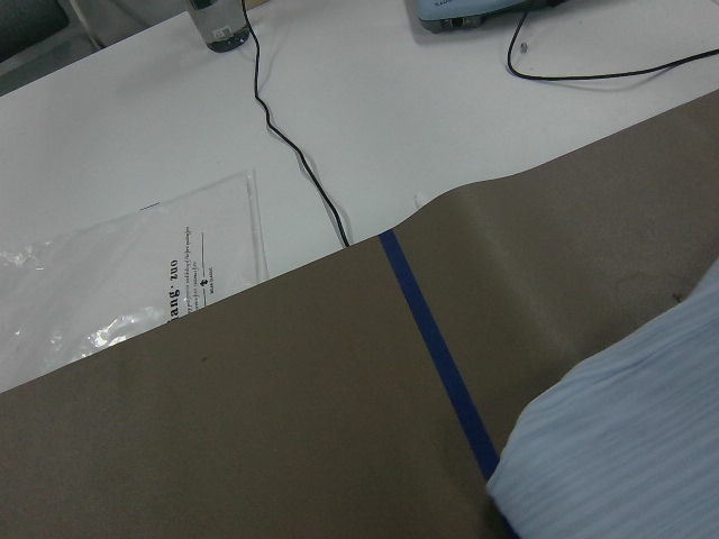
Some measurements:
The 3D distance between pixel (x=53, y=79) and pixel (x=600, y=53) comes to 81cm.
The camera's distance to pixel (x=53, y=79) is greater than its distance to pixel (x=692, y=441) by 62cm.
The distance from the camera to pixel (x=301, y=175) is 55cm.
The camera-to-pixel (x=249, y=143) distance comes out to 61cm.
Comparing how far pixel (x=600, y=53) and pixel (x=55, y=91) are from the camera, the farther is pixel (x=55, y=91).
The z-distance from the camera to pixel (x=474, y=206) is 33cm.
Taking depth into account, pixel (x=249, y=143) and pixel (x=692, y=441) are 52cm apart.
